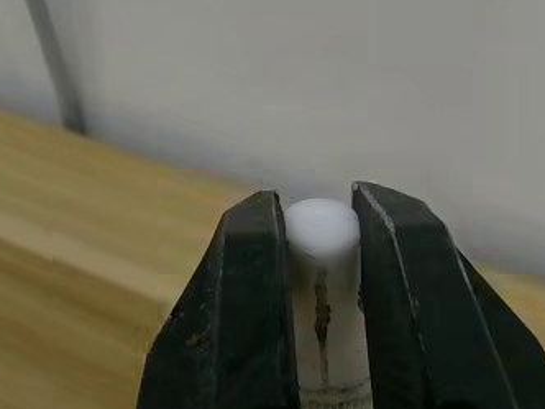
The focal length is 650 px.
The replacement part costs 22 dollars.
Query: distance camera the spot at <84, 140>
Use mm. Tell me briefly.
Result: Around 238 mm.
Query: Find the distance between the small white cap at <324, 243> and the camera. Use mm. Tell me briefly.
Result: 93 mm from the camera.
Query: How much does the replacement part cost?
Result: The replacement part costs 22 dollars.
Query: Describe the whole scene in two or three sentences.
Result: Black gripper fingers are at the bottom of the view, with a pale, rounded-top cylindrical object between them that has dark marks on its side. Behind them is a light wooden surface against a plain grey-white background. A dark strip runs down the background at the upper left.
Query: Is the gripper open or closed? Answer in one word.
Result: Closed
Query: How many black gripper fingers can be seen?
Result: There are two black gripper fingers.
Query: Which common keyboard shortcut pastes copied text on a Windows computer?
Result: Ctrl+V
